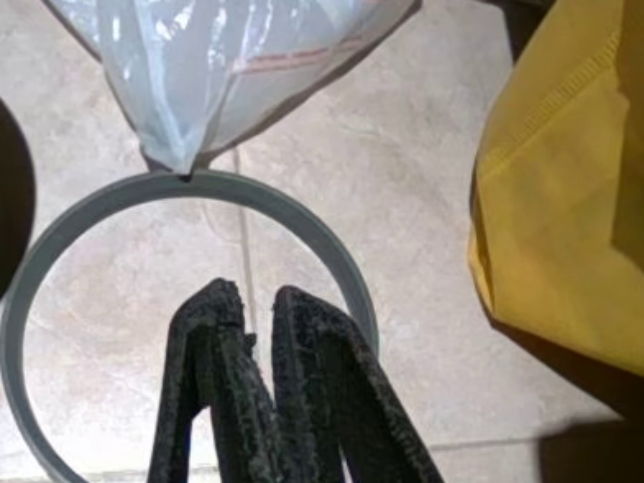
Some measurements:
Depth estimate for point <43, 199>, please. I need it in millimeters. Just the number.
741
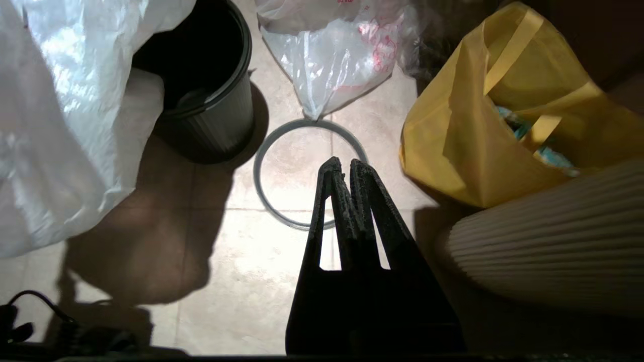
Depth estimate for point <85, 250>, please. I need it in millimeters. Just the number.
637
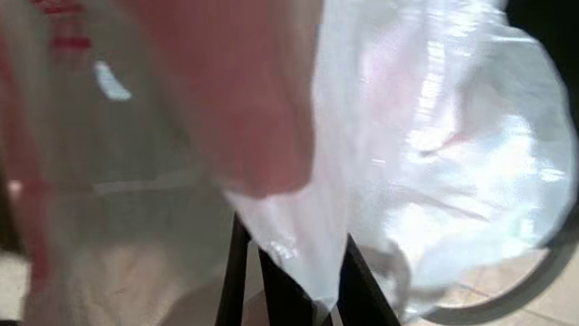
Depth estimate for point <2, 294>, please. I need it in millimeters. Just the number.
442
